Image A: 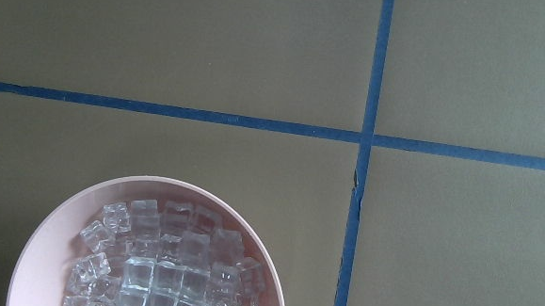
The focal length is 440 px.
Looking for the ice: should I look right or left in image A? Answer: left
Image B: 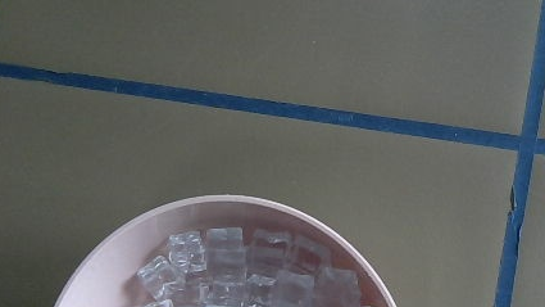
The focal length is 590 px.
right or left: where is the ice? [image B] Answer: left
